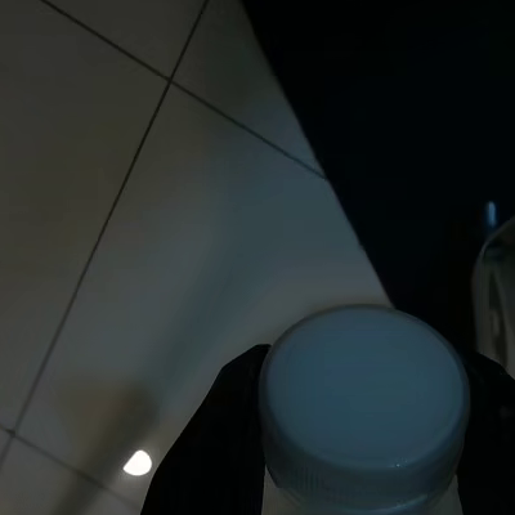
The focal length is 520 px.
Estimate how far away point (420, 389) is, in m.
0.08
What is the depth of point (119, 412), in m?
0.82
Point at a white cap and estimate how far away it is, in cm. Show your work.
Pixel: (363, 404)
Edge pixels: (262, 415), (466, 415)
Size in pixels = 466 − 262 = 204 px
True size ≈ 3.3 cm
Depth = focal length × true size ÷ size in pixels = 520 × 3.3 ÷ 204 = 8.4 cm
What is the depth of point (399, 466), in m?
0.08
